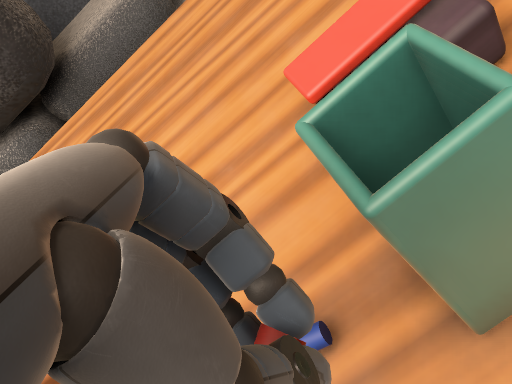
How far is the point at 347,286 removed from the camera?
28.9 centimetres

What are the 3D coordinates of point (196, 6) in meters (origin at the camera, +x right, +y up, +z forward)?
(-0.096, 0.299, 0.705)

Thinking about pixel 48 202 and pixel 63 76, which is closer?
pixel 48 202

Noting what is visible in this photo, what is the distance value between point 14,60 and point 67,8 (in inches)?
23.06

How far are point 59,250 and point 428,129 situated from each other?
177 mm

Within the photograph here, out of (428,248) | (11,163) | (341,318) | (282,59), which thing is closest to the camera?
(428,248)

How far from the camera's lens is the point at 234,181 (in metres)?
0.417

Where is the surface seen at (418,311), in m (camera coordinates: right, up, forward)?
(0.094, -0.069, 0.253)

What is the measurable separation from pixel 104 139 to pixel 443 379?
211mm

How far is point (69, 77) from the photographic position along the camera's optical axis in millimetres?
1276

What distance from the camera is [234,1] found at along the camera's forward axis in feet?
2.050

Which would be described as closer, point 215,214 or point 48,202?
point 48,202

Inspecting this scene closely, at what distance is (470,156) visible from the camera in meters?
0.135

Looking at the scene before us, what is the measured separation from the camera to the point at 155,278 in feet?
0.241

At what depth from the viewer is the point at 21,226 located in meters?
0.064

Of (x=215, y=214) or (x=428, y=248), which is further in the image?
(x=428, y=248)

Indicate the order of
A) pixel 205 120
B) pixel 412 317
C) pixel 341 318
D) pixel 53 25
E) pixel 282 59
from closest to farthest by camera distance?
pixel 412 317 < pixel 341 318 < pixel 282 59 < pixel 205 120 < pixel 53 25

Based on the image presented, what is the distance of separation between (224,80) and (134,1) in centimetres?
85.6

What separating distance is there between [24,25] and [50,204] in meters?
1.225

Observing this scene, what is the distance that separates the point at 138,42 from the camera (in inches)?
49.74

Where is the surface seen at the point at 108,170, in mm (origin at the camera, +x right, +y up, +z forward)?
(-31, 5, 92)

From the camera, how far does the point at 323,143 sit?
0.165 meters

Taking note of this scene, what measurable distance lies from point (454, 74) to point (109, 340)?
14.1cm
